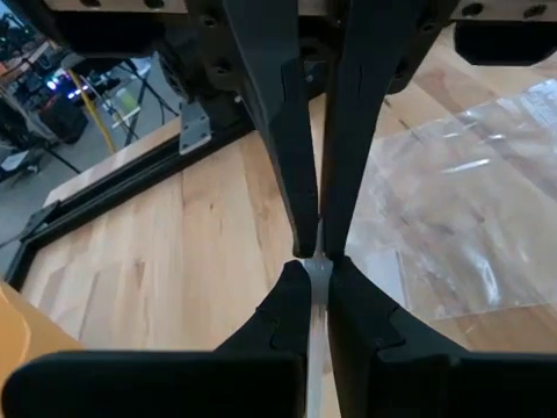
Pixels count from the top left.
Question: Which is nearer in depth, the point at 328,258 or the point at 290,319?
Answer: The point at 290,319

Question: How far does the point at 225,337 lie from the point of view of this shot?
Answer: 30.9 cm

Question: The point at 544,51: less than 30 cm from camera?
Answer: Yes

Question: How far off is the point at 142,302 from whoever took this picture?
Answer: 38.5 cm

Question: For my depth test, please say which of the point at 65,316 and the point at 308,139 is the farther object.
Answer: The point at 65,316

